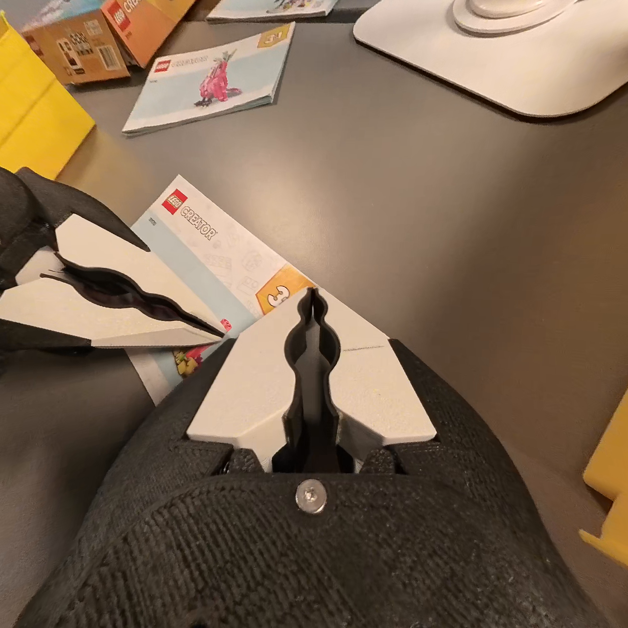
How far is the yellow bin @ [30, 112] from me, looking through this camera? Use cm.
The camera is 29.0 centimetres from the yellow bin @ [30, 112].
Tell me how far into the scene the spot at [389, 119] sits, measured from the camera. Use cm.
Somewhere near 20.0 centimetres.
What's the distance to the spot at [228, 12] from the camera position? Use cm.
It's 34.3 centimetres away.
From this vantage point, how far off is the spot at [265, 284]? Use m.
It's about 0.179 metres away.
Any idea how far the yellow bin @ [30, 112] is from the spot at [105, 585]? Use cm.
45.9 centimetres
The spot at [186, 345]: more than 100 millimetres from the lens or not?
Yes.
